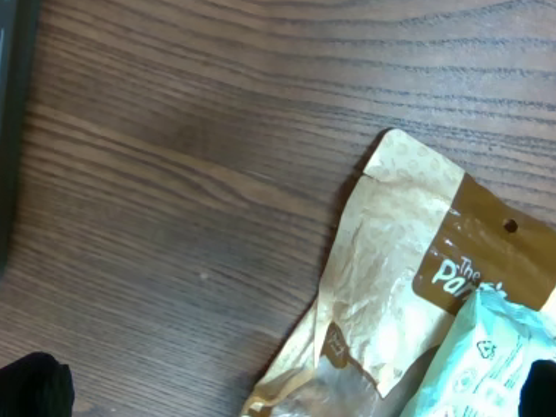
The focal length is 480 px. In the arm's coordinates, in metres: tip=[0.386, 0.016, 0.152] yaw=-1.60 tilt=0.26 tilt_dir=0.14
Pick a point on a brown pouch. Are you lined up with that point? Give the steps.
Brown pouch: pixel (432, 239)
Going straight down, the gripper lands at: (301, 218)
Error right in the picture: about 0.062 m
Error up in the picture: about -0.002 m
Picture right, in the arm's axes = (cos(yaw), sin(yaw)) = (cos(-1.60), sin(-1.60)) = (-0.029, -1.000)
Picture up, in the arm's axes = (-sin(yaw), cos(yaw)) = (1.000, -0.029)
Move = error right * picture right + error up * picture up = 0.062 * (-0.029, -1.000) + (-0.002) * (1.000, -0.029) = (-0.004, -0.062) m
Goal = tip + move = (0.386, 0.016) + (-0.004, -0.062) = (0.382, -0.046) m
Distance to move = sqrt((-0.004)^2 + (-0.062)^2) = 0.062 m
Lined up (within 0.02 m)? 0.062 >= 0.02, so no
